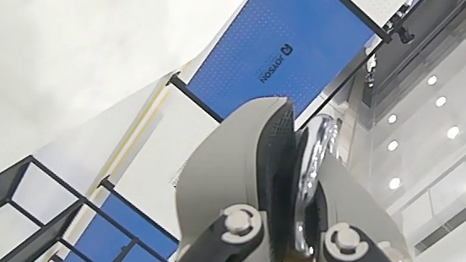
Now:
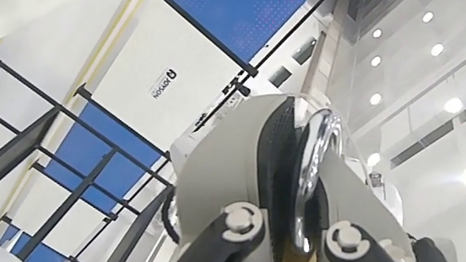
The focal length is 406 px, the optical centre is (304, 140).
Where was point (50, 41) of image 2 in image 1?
[79, 136]
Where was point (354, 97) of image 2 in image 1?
[373, 182]
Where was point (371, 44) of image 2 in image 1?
[387, 129]
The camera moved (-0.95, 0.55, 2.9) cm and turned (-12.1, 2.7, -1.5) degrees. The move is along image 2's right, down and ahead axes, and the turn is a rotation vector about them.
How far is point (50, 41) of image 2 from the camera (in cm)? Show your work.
Same point in image 1: (79, 136)
Lens distortion: too large to triangulate
Estimated depth: about 269.9 cm
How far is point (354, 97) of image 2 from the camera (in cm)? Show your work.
Same point in image 1: (373, 182)
Lens distortion: small
Corrected for the turn = (373, 182) rotated by (12.1, -2.7, 1.5) degrees = (353, 97)
Parallax in x = 353 - 354 = -1 px, too small to triangulate
Estimated depth: about 1168.1 cm
